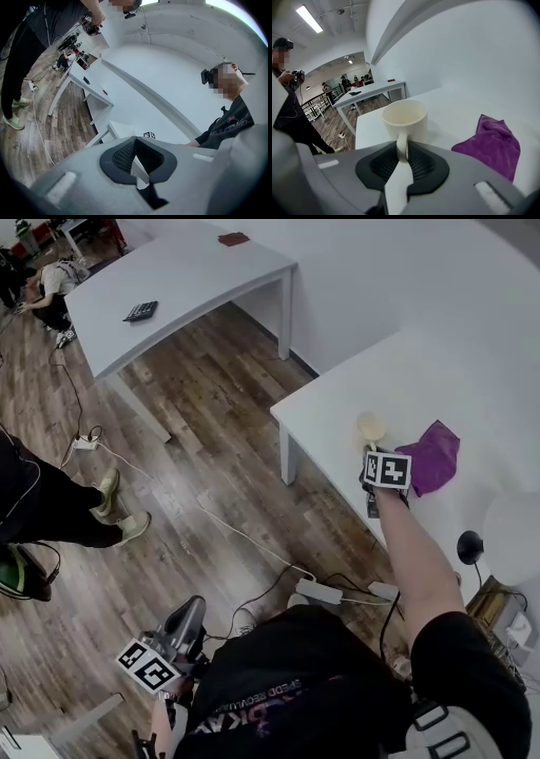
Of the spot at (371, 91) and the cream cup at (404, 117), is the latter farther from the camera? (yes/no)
no

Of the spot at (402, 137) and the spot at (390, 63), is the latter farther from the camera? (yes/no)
yes

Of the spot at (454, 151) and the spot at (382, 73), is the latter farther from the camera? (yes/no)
yes

